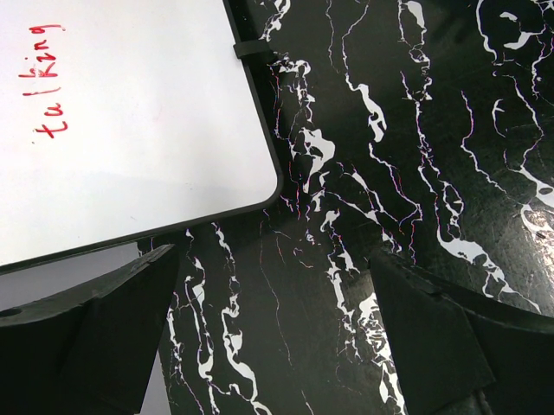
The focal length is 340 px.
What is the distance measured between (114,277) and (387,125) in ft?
0.776

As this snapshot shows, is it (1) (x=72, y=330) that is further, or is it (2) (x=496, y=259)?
(2) (x=496, y=259)

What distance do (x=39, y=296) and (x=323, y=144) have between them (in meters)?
0.300

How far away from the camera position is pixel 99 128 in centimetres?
26.4

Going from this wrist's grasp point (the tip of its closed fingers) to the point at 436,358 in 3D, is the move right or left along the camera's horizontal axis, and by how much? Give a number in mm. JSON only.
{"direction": "right", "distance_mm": 44}

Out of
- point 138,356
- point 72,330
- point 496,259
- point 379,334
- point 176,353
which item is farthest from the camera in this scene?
point 176,353

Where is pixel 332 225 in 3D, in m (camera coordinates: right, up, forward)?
(0.046, -0.012, 0.288)

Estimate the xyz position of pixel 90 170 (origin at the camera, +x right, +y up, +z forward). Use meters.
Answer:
(-0.142, 0.030, 0.254)

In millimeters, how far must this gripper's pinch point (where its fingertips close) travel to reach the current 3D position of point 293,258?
156

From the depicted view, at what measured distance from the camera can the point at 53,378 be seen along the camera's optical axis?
0.224ft

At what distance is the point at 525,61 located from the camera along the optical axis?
233mm

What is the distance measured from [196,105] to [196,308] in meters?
0.200

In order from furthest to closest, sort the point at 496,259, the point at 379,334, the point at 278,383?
the point at 278,383 > the point at 379,334 > the point at 496,259

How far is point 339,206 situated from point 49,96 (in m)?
0.249

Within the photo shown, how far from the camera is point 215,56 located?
298mm

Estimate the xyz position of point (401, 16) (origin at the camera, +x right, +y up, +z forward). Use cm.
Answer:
(10.0, 15.8, 27.2)

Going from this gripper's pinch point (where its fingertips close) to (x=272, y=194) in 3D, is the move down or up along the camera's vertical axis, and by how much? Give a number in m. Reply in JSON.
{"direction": "up", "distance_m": 0.033}

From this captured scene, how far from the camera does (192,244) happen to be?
0.353 metres

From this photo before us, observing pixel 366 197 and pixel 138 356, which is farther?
pixel 366 197

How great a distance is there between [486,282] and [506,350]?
0.677 feet

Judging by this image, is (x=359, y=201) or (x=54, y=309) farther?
(x=359, y=201)

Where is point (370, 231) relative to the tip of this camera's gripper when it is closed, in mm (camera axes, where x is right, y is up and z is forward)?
(76, 3, 125)

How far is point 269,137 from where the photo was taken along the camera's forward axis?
287mm

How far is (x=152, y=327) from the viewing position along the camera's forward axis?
12.1 centimetres

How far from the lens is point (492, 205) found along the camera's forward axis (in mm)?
238

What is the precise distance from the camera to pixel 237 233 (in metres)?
0.329

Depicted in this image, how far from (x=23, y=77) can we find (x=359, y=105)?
0.890 ft
